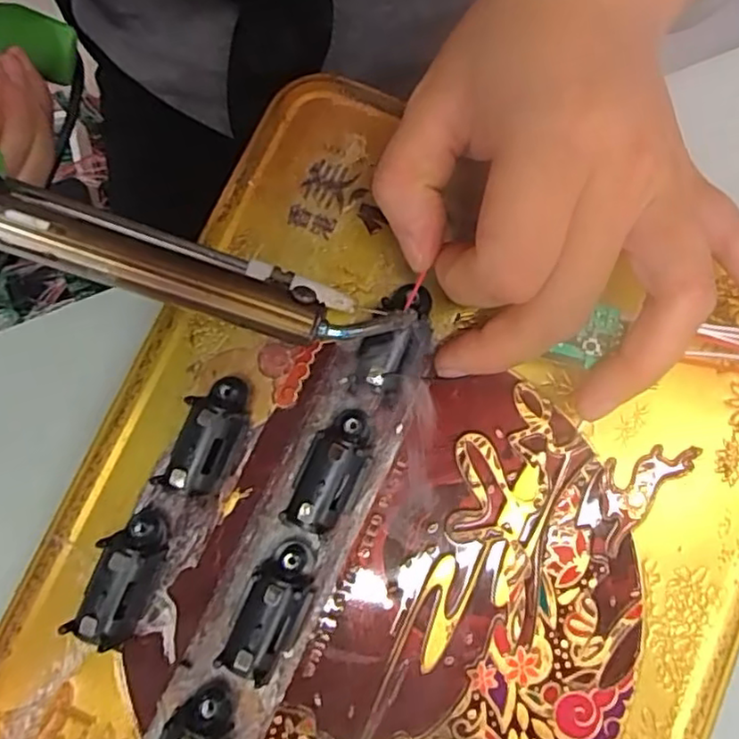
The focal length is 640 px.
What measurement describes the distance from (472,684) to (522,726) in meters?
0.017

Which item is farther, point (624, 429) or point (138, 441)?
point (138, 441)

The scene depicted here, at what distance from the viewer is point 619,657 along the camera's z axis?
177 mm

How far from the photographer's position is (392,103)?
20.4 cm

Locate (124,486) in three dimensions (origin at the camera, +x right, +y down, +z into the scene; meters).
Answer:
(-0.071, 0.033, 0.203)

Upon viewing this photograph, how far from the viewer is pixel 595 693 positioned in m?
0.176

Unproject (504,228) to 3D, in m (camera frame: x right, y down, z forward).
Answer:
(0.031, -0.033, 0.143)

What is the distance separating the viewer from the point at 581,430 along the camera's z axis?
0.602 ft

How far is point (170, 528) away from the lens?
0.651 feet

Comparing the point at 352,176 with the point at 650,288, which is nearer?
the point at 650,288

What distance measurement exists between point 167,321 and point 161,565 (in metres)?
0.071

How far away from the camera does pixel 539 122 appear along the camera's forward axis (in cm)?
13.7

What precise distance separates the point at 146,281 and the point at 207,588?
3.58 inches

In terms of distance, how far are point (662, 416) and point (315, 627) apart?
11.6cm

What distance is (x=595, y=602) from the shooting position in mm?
179

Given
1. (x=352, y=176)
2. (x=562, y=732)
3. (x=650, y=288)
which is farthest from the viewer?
(x=352, y=176)

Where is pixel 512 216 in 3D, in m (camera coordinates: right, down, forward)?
(0.033, -0.035, 0.141)

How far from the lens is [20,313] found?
643 mm

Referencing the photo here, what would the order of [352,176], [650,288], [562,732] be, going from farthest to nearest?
[352,176]
[562,732]
[650,288]

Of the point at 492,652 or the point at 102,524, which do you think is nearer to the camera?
the point at 492,652

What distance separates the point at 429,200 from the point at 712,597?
0.445ft

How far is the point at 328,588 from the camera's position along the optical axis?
189mm

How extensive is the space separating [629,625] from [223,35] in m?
0.320
